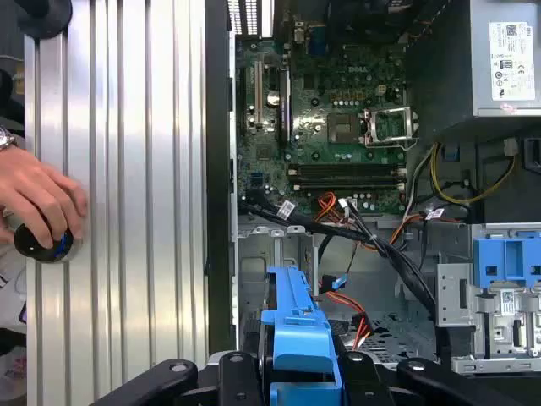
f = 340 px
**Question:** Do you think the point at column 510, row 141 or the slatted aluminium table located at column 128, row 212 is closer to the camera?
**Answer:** point at column 510, row 141

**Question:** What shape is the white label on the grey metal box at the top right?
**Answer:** Rectangular

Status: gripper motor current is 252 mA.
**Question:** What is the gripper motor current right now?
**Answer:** The gripper motor current is 252 mA.

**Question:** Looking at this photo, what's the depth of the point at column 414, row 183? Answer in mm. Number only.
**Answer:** 466

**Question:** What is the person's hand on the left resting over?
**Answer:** The hand is over a round black object at the edge of the ribbed metal surface.

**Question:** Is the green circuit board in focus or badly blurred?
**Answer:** Mostly in focus

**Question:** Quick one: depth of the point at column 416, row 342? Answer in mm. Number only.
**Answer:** 376

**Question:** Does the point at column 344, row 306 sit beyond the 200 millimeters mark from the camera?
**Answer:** yes

